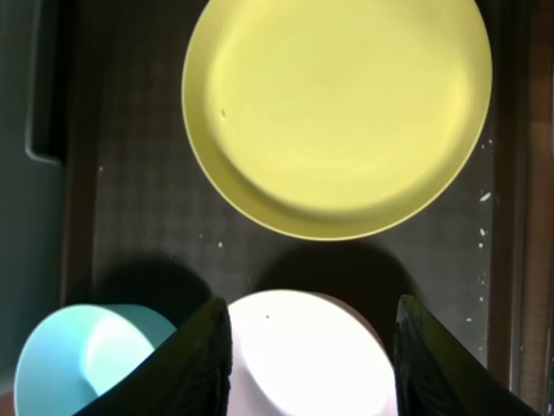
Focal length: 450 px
### how far forward must the claw go to be level with the yellow plate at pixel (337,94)
Approximately 202 mm

### So if I just push forward from here, do I pass within 30 mm of the yellow plate? Answer yes or no.
Yes

